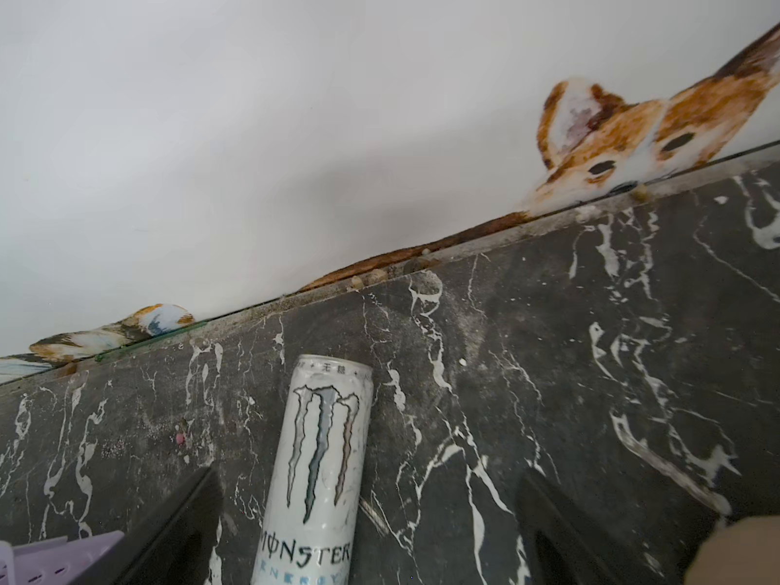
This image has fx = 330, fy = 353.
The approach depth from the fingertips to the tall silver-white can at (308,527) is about 5.5 cm.
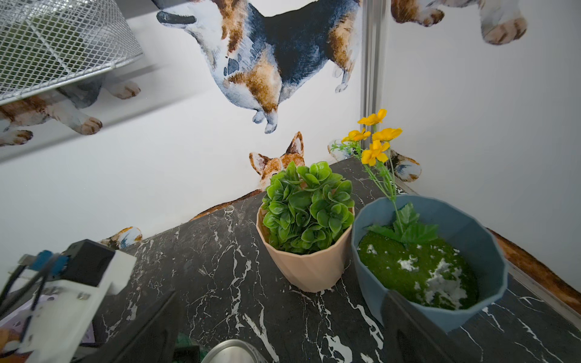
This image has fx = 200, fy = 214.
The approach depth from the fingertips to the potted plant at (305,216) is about 15.1 cm.
